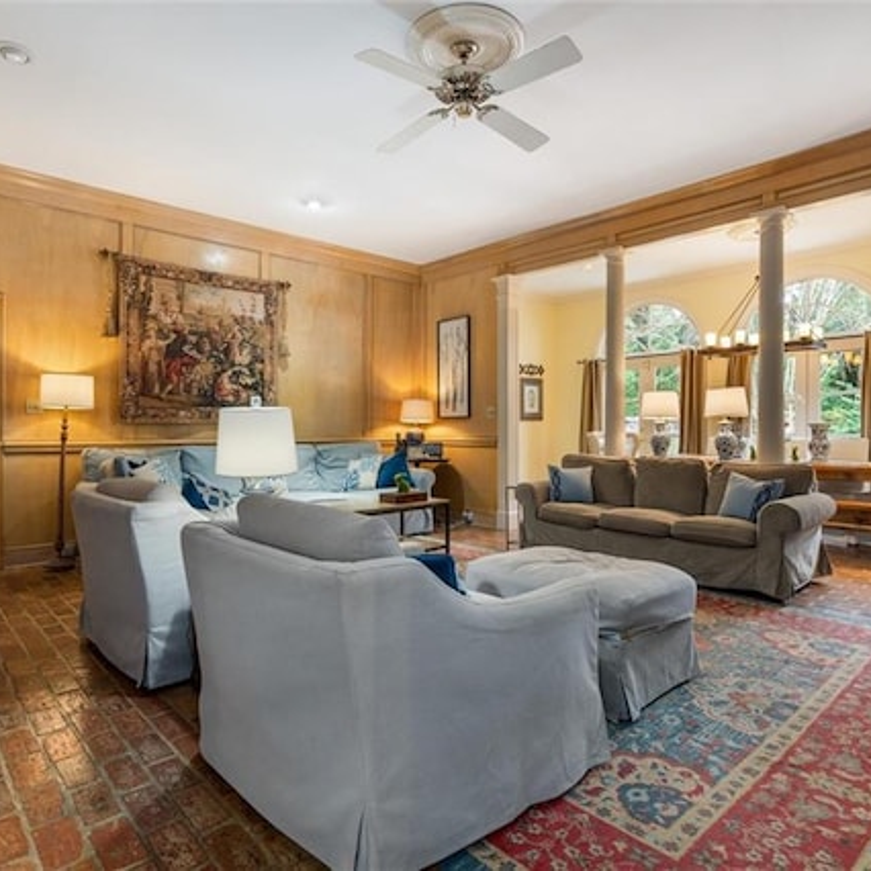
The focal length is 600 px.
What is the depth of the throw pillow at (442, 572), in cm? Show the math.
Edges: (415, 555), (463, 593)
Real span ≈ 17.0 cm
Apparent span = √((463 − 415)² + (593 − 555)²) = 61 px
Distance from the camera = focal length × real span / apparent span = 600 × 17.0 / 61 = 167.2 cm
